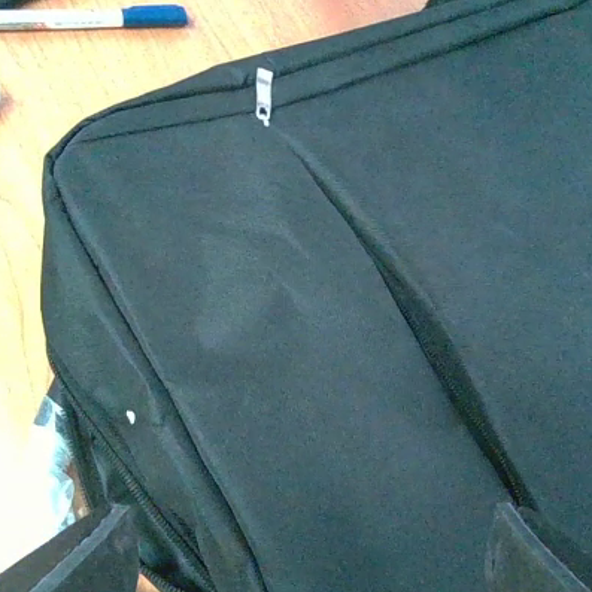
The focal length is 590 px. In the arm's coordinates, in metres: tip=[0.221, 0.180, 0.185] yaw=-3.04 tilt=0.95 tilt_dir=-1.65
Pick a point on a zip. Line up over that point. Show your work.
Zip: pixel (167, 588)
Going straight down, the gripper lands at: (229, 589)
Error right in the image ≈ -0.021 m
Error up in the image ≈ 0.001 m
Image right, in the arm's axes = (cos(yaw), sin(yaw)) = (cos(-3.04), sin(-3.04)) = (-0.995, -0.101)
Image up, in the arm's axes = (-sin(yaw), cos(yaw)) = (0.101, -0.995)
Move = error right * image right + error up * image up = -0.021 * (-0.995, -0.101) + 0.001 * (0.101, -0.995) = (0.021, 0.001) m
Goal = tip + move = (0.221, 0.180) + (0.021, 0.001) = (0.242, 0.181) m
Distance to move = sqrt(0.021^2 + 0.001^2) = 0.021 m
Lined up before the move (within 0.02 m)? 0.021 >= 0.02, so no
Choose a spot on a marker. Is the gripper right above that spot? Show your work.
Marker: pixel (137, 17)
Going straight down, the gripper lands at: (229, 589)
Error right in the image ≈ -0.079 m
Error up in the image ≈ 0.335 m
Image right, in the arm's axes = (cos(yaw), sin(yaw)) = (cos(-3.04), sin(-3.04)) = (-0.995, -0.101)
Image up, in the arm's axes = (-sin(yaw), cos(yaw)) = (0.101, -0.995)
Move = error right * image right + error up * image up = -0.079 * (-0.995, -0.101) + 0.335 * (0.101, -0.995) = (0.112, -0.325) m
Goal = tip + move = (0.221, 0.180) + (0.112, -0.325) = (0.333, -0.145) m
Distance to move = sqrt(0.112^2 + (-0.325)^2) = 0.344 m
Lined up (within 0.02 m)? 0.344 >= 0.02, so no
